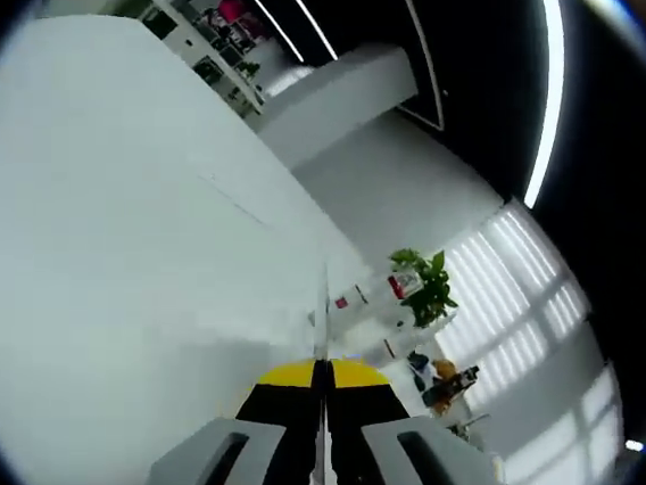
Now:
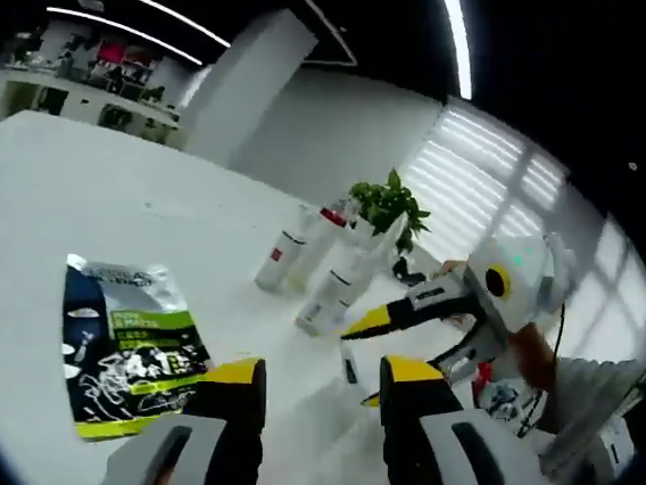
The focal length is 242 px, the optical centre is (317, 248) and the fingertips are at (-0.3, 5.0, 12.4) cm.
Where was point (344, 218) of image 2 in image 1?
[403, 292]
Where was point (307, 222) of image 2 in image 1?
[377, 285]
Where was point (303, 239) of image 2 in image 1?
[367, 298]
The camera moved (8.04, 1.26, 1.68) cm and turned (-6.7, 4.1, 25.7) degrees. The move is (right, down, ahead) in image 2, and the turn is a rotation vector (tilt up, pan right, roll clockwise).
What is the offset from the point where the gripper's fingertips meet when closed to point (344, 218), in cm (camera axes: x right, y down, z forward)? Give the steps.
In image 1: (403, 292)
Lens distortion: too large to triangulate
Depth ≈ 35.3 cm
Right of the camera = (x − centre x) × depth ÷ focal length = (344 − 317) × 35.3 ÷ 242 = 3.9 cm
Down from the camera = (y − centre y) × depth ÷ focal length = (218 − 248) × 35.3 ÷ 242 = -4.4 cm
Offset = (right, down, depth) − fingertips = (3.9, -4.4, 35.3) − (-0.3, 5.0, 12.4) = (4.2, -9.4, 22.9) cm
Between the fingers? no
